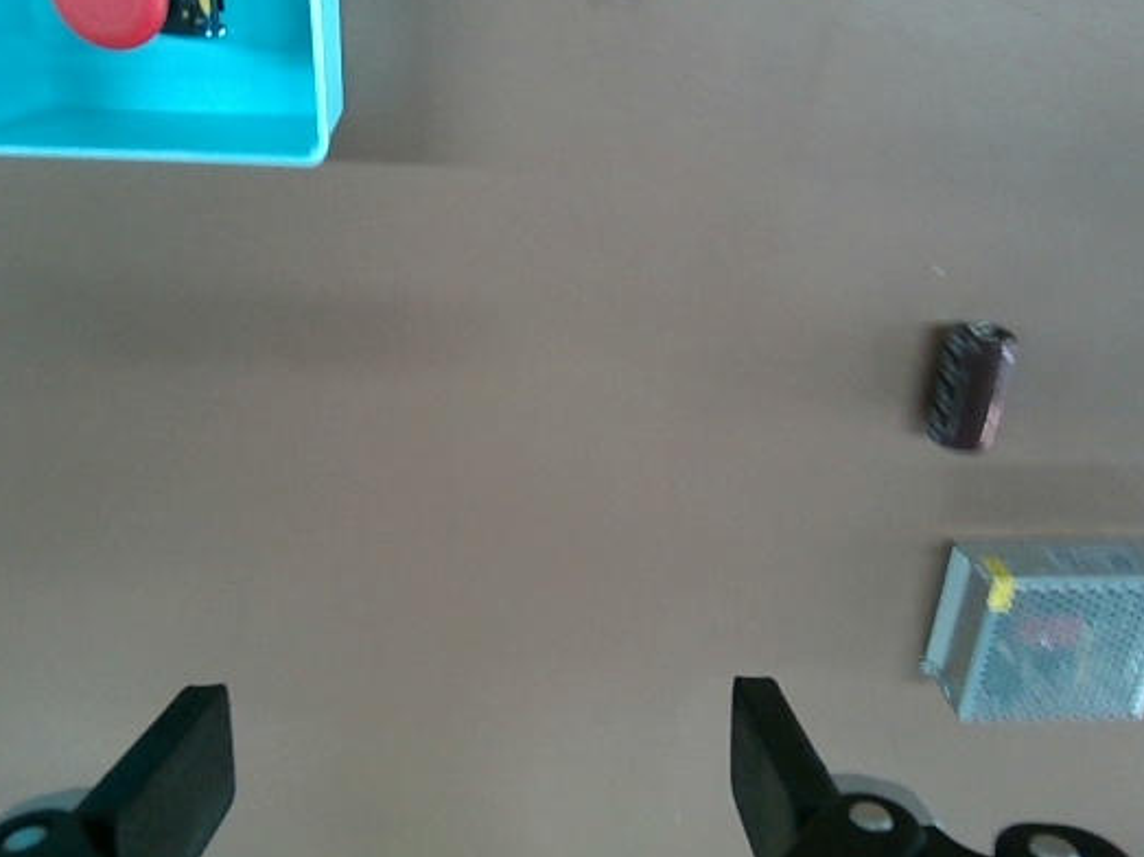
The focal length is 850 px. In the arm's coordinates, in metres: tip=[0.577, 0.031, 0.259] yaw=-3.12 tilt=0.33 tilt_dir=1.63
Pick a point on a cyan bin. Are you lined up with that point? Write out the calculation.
Cyan bin: pixel (327, 22)
Where the gripper would land: (508, 281)
Error right in the picture ≈ -0.062 m
Error up in the picture ≈ 0.118 m
Picture right, in the arm's axes = (cos(yaw), sin(yaw)) = (cos(-3.12), sin(-3.12)) = (-1.000, -0.022)
Picture up, in the arm's axes = (-sin(yaw), cos(yaw)) = (0.022, -1.000)
Move = error right × picture right + error up × picture up = -0.062 × (-1.000, -0.022) + 0.118 × (0.022, -1.000) = (0.065, -0.117) m
Target = tip + move = (0.577, 0.031) + (0.065, -0.117) = (0.642, -0.086) m
Length of the move = √(0.065² + (-0.117)²) = 0.134 m
Lined up (within 0.02 m)? 0.134 ≥ 0.02, so no
